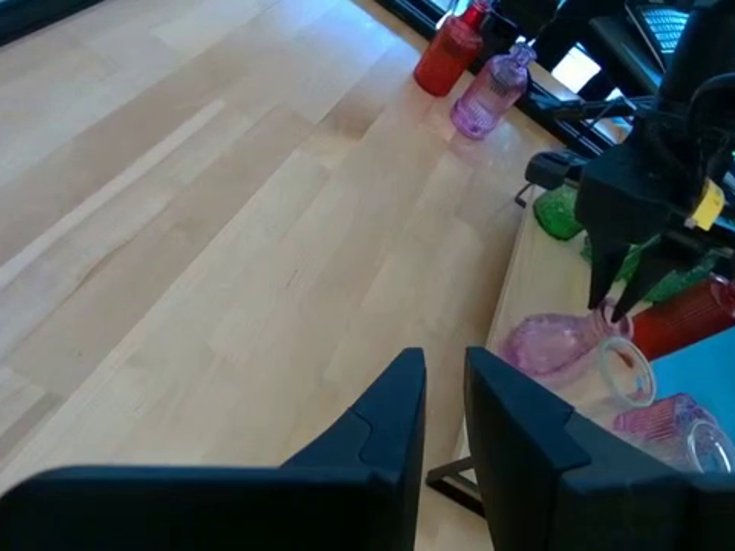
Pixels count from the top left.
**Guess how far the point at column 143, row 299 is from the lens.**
38.7cm

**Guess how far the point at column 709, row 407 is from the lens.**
197.2cm

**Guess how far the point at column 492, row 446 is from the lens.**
8.1cm

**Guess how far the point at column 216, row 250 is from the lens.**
43.4cm

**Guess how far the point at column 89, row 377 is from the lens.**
34.7cm

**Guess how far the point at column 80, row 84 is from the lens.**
45.6cm

